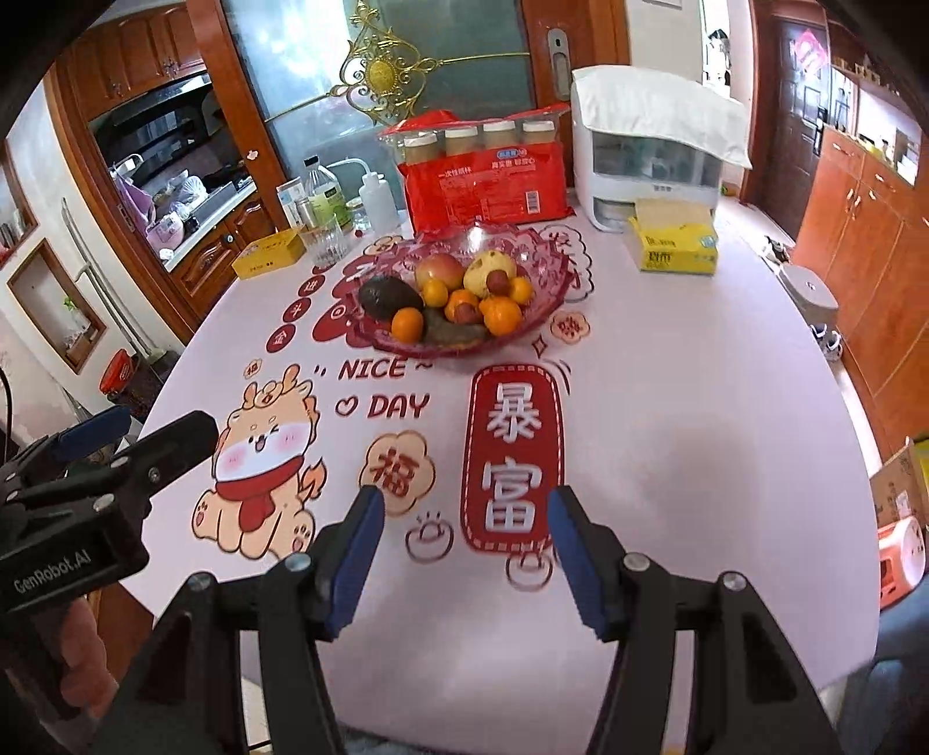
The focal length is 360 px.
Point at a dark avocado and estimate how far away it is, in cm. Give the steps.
Pixel: (385, 294)
Opposite edges: (361, 306), (412, 288)
Size in the image = sqrt((412 - 361)**2 + (306 - 288)**2) = 54 px
Physical size ~ 6.4 cm
Distance = focal length * physical size / size in the image = 360 * 6.4 / 54 = 42.7 cm
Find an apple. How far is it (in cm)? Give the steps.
Pixel: (440, 266)
Opposite edges: (416, 269), (464, 273)
Size in the image = sqrt((464 - 416)**2 + (273 - 269)**2) = 48 px
Physical size ~ 6.2 cm
Distance = focal length * physical size / size in the image = 360 * 6.2 / 48 = 46.5 cm
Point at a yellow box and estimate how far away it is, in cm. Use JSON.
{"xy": [675, 237], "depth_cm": 42.0}
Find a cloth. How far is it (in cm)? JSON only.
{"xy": [614, 111], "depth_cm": 34.1}
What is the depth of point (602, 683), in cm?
20.1
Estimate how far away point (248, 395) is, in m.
0.450
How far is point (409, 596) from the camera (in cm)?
27.3
